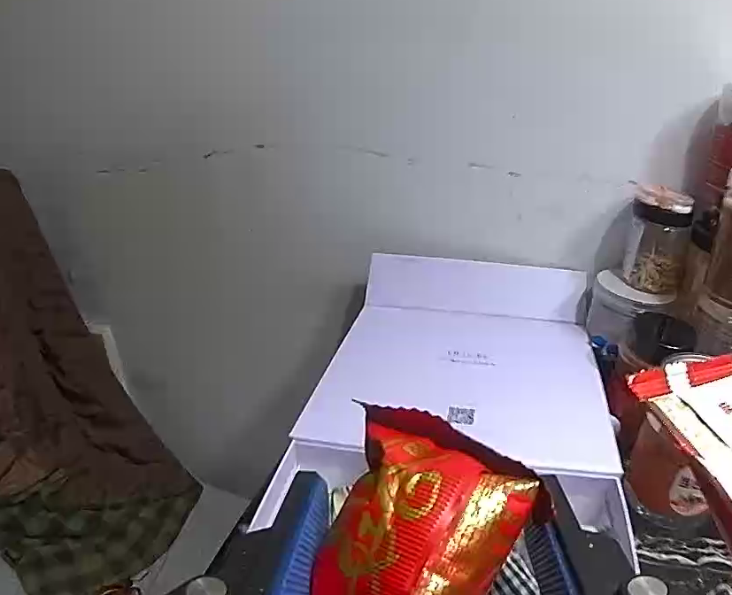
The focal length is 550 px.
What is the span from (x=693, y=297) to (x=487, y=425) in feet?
0.790

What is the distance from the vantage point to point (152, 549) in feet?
2.120

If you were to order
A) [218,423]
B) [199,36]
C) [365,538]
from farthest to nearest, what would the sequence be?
[218,423] → [199,36] → [365,538]

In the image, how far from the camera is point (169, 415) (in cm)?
83.4

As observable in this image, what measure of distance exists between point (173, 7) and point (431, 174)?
0.369 meters

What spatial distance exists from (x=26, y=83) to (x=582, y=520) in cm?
88.9

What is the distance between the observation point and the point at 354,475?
1.173ft

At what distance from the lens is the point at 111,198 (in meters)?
0.690

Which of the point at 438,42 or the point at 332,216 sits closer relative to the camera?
the point at 438,42

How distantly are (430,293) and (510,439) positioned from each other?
22.5cm

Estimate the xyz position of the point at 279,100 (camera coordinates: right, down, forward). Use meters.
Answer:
(-0.097, -0.214, 0.560)

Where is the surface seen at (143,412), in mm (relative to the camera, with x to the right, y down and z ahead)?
(-380, 186, 853)

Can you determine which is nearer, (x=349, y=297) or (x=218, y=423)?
(x=349, y=297)

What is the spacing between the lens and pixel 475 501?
9.4cm

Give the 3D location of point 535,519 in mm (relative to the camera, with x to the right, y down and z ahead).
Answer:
(34, 44, 99)

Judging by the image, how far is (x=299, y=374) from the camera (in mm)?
702

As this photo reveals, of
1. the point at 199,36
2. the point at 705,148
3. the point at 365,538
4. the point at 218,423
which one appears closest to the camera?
the point at 365,538

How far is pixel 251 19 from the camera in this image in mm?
530

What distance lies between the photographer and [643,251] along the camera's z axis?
0.452 meters

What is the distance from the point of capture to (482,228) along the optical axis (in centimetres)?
54.4

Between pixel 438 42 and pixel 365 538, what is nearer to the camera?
pixel 365 538

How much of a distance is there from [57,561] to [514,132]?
2.437 feet

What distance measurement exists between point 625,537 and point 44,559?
2.217ft
